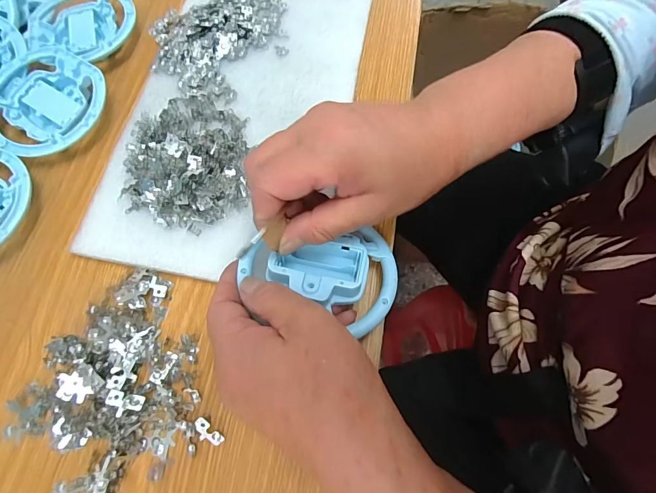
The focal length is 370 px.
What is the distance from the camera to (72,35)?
36.0 centimetres

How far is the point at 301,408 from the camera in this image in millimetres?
158

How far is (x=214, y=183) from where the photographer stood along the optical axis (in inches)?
10.81

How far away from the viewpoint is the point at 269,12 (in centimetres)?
36.4

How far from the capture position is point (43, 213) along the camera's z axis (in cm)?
29.5

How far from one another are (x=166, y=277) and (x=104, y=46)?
23.9cm

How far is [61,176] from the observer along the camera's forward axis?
30.8 cm

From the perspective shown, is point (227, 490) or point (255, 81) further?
point (255, 81)

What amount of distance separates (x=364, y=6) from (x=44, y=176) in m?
0.334

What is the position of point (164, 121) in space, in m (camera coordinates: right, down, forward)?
(-0.138, -0.104, 0.308)

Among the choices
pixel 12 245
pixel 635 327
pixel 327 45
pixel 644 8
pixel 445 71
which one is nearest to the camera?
pixel 635 327

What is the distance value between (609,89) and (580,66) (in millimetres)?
30

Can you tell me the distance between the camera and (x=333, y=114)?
0.191 meters

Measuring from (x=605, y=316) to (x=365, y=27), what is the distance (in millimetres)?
316

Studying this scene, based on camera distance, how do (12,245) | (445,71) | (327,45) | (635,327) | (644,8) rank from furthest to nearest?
(445,71) > (327,45) > (12,245) > (644,8) > (635,327)

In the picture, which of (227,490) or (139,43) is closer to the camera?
(227,490)

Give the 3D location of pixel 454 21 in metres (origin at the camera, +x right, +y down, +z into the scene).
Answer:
(0.296, -0.527, 0.879)

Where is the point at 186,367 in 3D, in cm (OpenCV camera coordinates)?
(-9.5, 8.1, 24.2)

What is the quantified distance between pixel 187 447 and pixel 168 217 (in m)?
0.158

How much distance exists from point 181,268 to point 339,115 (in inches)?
6.16

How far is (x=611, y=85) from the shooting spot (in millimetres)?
247

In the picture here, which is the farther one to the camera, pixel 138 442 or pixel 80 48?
pixel 80 48

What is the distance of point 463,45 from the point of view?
0.922m
